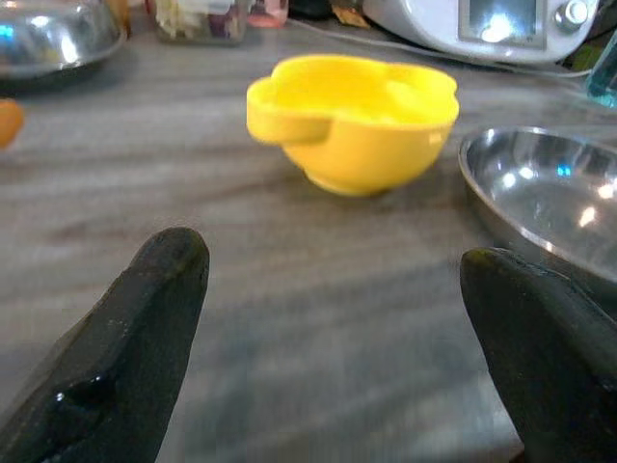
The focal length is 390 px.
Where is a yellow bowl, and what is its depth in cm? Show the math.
Pixel: (329, 118)
Endpoints: (247, 112), (445, 139)
Apparent span = √((445 − 247)² + (139 − 112)²) = 200 px
True span ≈ 9.9 cm
Distance from the camera = focal length × true span / apparent span = 390 × 9.9 / 200 = 19.3 cm
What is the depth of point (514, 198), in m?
0.234
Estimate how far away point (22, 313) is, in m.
0.133
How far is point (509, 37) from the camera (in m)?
0.479
